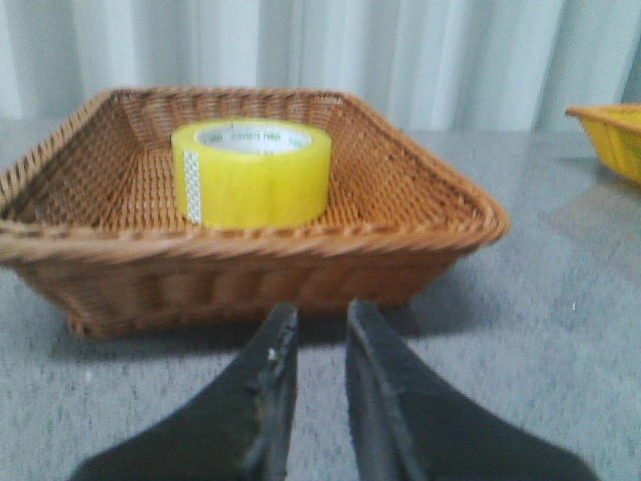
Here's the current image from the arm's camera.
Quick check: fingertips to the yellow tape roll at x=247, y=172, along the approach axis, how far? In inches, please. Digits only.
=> 8
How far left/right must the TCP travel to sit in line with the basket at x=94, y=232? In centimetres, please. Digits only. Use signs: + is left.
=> +9
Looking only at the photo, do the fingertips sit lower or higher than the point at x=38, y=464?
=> higher
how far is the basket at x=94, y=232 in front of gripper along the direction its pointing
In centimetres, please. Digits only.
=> 8
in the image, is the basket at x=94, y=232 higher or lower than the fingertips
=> higher
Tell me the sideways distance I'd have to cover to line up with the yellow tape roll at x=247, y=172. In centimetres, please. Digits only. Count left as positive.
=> +4
